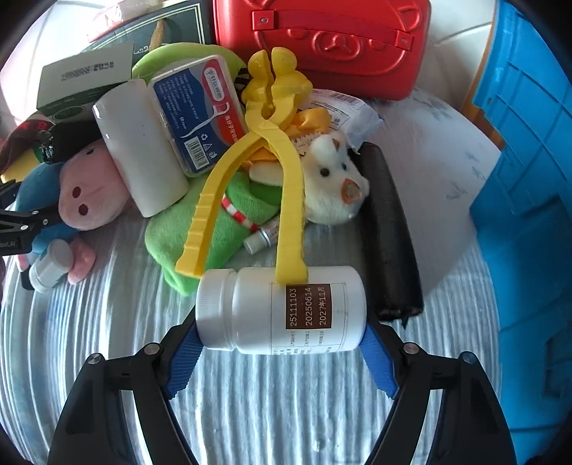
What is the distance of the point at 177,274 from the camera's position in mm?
128

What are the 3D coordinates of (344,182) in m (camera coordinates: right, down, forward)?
(0.037, -0.037, 0.123)

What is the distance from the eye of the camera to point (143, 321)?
129mm

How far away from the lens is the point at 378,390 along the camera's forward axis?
10.9 centimetres

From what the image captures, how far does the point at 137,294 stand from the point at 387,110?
1.284ft

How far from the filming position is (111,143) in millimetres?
107

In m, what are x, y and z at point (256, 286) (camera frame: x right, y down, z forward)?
(-0.011, 0.019, 0.095)

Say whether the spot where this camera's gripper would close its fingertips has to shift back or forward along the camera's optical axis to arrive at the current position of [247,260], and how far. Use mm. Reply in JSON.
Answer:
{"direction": "forward", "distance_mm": 21}

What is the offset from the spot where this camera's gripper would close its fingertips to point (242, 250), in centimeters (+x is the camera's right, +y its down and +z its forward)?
(-2.8, -3.2, 2.3)

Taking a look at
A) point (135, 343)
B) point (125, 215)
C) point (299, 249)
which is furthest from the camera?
point (125, 215)

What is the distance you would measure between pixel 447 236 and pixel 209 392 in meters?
0.227

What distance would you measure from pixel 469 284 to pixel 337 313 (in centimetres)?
15.0

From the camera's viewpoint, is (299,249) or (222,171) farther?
(222,171)

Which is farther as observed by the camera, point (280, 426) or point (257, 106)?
point (257, 106)

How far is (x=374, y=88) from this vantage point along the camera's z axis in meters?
0.243

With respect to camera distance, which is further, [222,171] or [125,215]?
[125,215]

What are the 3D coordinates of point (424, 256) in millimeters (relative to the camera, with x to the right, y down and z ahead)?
(117, 10, 153)

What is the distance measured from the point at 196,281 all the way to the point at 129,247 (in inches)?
3.26

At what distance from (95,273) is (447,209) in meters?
0.343

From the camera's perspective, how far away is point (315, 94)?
0.172 meters

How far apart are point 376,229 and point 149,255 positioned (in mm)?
169

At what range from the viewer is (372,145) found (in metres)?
0.178

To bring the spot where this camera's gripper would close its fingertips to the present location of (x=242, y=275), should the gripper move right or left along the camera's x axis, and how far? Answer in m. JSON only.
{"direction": "left", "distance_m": 0.019}

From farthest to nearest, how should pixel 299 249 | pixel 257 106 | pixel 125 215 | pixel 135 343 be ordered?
1. pixel 125 215
2. pixel 257 106
3. pixel 135 343
4. pixel 299 249

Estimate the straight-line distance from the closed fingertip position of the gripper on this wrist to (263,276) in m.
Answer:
0.039

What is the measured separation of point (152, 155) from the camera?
12.6 centimetres

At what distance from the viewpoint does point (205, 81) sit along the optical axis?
0.115m
